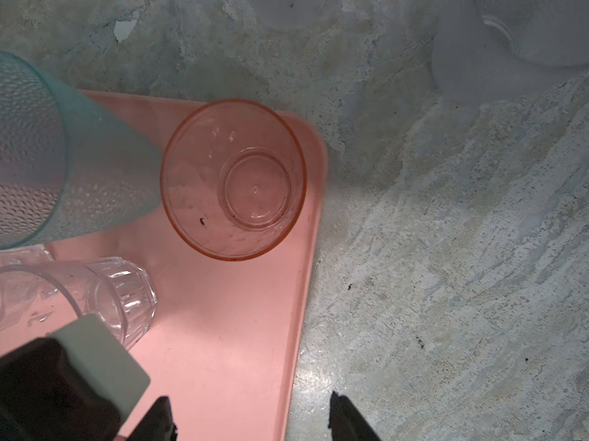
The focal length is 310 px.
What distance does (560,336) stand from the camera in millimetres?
230

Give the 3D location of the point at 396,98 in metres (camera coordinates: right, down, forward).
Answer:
(0.066, -0.077, 0.228)

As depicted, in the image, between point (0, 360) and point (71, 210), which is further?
point (71, 210)

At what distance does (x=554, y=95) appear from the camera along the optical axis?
22.7 cm

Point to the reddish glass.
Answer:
(233,178)

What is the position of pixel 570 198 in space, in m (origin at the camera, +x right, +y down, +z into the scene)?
(0.172, -0.012, 0.228)

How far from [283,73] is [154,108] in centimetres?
9.9

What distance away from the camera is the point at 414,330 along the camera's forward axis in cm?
23.1

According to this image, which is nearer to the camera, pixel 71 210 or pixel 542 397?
pixel 71 210

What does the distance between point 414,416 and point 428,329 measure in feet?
0.200

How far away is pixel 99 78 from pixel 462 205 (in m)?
0.284

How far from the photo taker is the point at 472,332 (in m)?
0.231

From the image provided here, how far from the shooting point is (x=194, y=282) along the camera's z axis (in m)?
0.231

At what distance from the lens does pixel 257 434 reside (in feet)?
0.762

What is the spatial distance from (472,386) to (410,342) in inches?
1.91

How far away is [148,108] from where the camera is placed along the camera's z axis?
0.731 feet

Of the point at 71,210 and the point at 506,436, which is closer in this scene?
the point at 71,210

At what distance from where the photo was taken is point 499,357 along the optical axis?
231mm
